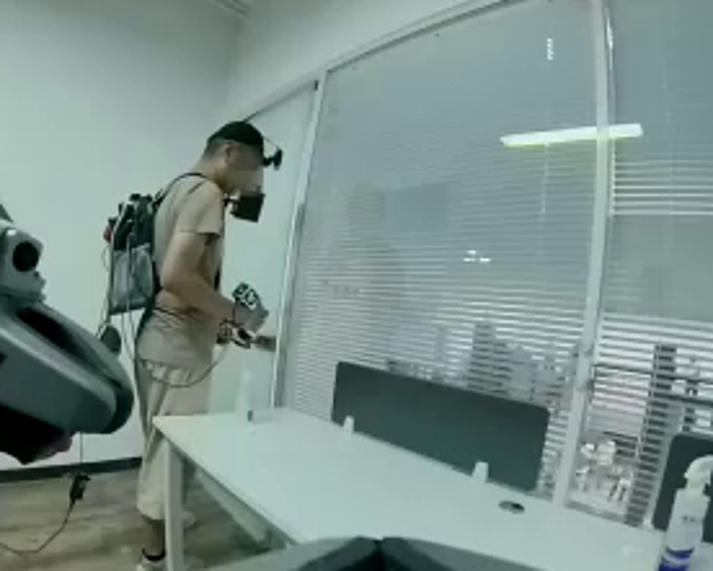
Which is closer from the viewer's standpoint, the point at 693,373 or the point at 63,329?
the point at 63,329

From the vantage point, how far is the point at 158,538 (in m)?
1.255

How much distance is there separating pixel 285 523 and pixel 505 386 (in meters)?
0.691

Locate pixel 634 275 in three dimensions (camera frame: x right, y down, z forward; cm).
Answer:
(69.3, -4.4, 84.7)

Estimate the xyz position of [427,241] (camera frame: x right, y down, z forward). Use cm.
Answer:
(23.9, -15.2, 130.8)

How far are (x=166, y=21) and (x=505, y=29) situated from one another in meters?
2.510

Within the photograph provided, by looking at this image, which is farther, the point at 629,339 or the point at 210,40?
the point at 210,40

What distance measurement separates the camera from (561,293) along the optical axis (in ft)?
3.180

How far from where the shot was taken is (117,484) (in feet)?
6.536

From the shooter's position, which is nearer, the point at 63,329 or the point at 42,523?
the point at 63,329

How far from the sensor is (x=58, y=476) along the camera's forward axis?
1.917 meters

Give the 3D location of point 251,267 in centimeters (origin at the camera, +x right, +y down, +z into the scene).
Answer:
(-55.8, -10.2, 206.4)

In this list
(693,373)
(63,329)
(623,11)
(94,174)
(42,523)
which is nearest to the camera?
(63,329)

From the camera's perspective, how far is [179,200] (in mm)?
1319

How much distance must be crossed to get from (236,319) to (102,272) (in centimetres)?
149.4

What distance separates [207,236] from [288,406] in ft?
2.637

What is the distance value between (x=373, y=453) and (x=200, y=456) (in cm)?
51.7

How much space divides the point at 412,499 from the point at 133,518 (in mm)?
1721

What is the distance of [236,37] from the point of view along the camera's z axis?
2.886 meters

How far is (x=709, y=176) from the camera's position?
2.463 ft

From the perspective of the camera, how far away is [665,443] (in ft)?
2.312

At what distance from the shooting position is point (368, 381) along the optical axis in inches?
52.28

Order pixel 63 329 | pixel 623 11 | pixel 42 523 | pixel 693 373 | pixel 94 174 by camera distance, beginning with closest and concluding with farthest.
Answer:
1. pixel 63 329
2. pixel 693 373
3. pixel 623 11
4. pixel 42 523
5. pixel 94 174
